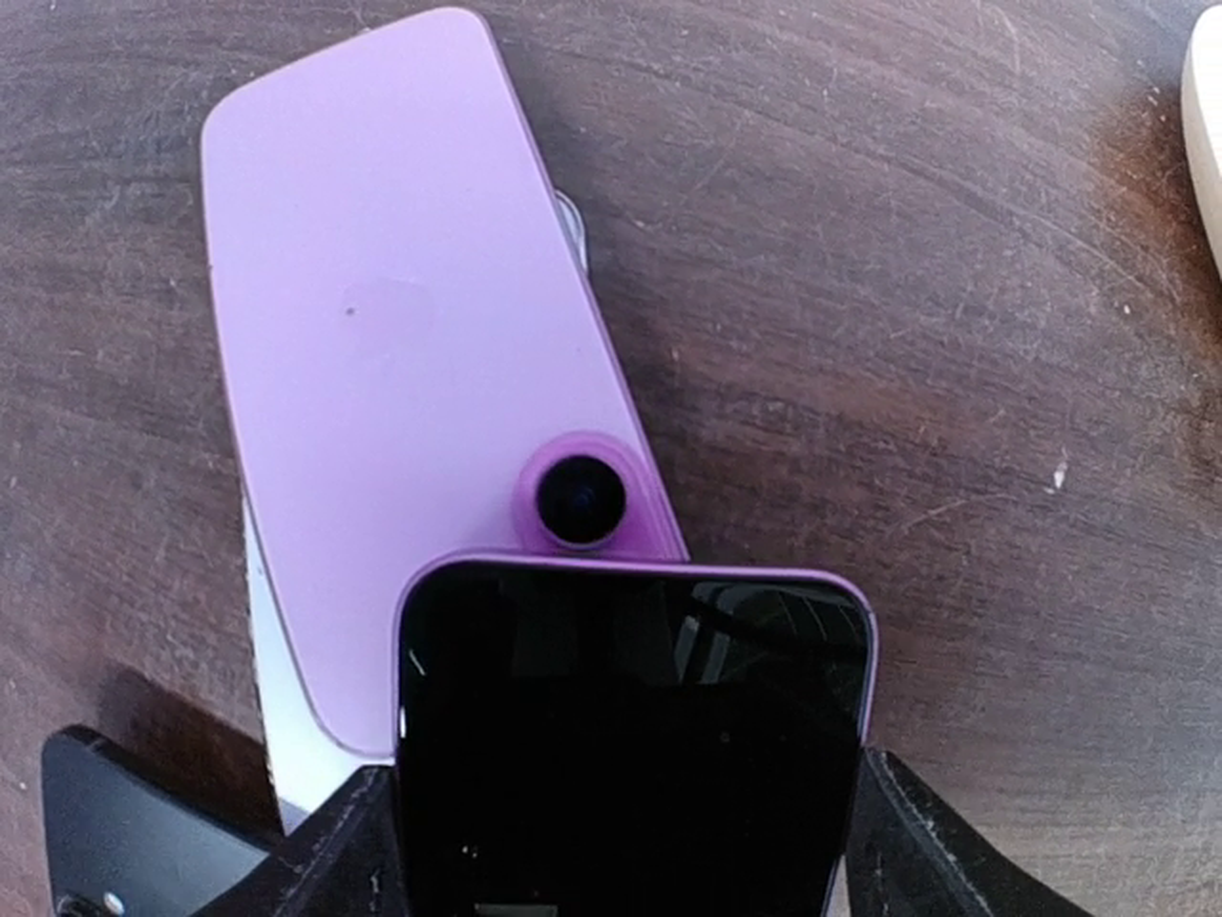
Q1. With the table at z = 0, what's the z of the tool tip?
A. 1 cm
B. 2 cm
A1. B

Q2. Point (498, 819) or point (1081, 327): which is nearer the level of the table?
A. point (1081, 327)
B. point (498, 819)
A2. A

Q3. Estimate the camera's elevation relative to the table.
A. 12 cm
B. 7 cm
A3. A

